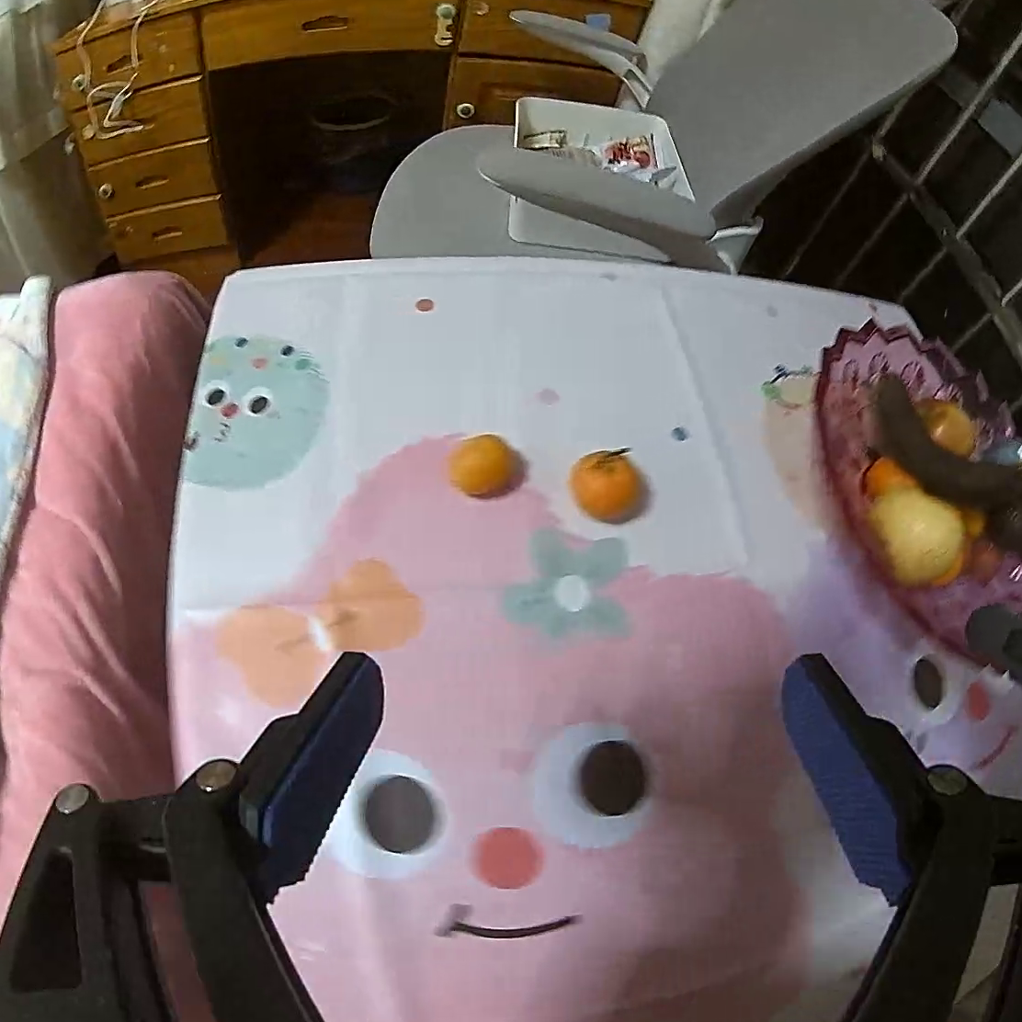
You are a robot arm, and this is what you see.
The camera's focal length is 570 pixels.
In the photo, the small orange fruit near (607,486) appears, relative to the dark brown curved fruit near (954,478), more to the left.
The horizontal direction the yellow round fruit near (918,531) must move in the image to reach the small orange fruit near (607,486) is left.
